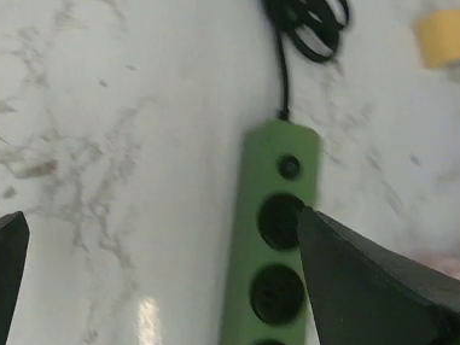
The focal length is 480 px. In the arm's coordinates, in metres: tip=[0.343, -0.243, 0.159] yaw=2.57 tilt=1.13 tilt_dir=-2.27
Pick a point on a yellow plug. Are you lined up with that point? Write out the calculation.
Yellow plug: at (450, 36)
Spot straight below the gripper: (100, 251)
Gap right in the picture ≈ 0.268 m
Gap up in the picture ≈ 0.170 m
Picture right, in the arm's axes = (cos(yaw), sin(yaw)) = (cos(2.57), sin(2.57)) = (-0.841, 0.541)
Picture up, in the arm's axes = (-sin(yaw), cos(yaw)) = (-0.541, -0.841)
Move = gap right × picture right + gap up × picture up = 0.268 × (-0.841, 0.541) + 0.170 × (-0.541, -0.841) = (-0.317, 0.002) m
New position = tip + move = (0.343, -0.243) + (-0.317, 0.002) = (0.026, -0.241) m
Length of the move = √((-0.317)² + 0.002²) = 0.317 m
Lined up (within 0.02 m)? 0.317 ≥ 0.02, so no
